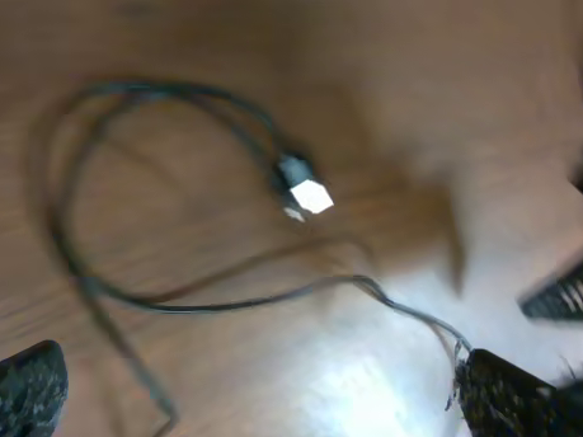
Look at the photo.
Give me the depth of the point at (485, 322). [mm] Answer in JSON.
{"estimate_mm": 301}

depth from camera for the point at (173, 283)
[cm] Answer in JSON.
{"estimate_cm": 19.5}

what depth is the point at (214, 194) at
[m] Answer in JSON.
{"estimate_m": 0.202}

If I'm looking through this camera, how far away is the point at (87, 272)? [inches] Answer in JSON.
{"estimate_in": 7.0}

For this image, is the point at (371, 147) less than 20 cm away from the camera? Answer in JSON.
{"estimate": false}

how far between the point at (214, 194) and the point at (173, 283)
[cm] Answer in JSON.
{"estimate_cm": 4.7}

